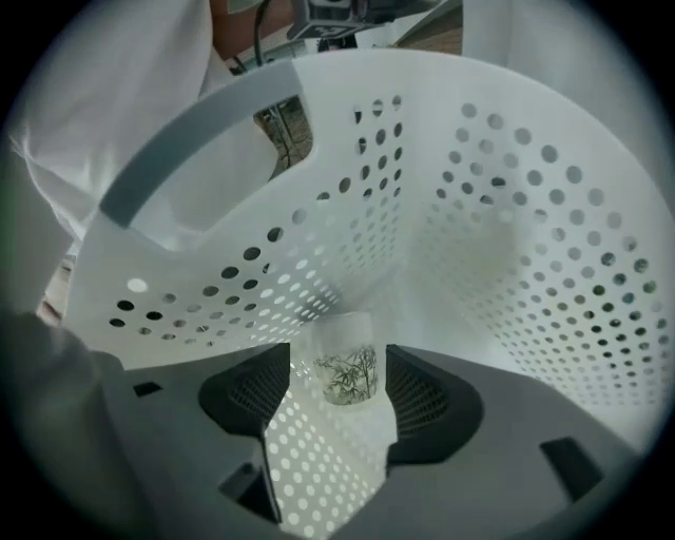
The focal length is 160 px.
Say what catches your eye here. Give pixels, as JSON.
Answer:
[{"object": "small glass cup", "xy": [346, 370]}]

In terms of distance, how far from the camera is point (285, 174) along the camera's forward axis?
7.9 cm

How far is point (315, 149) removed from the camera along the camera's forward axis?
0.251 ft
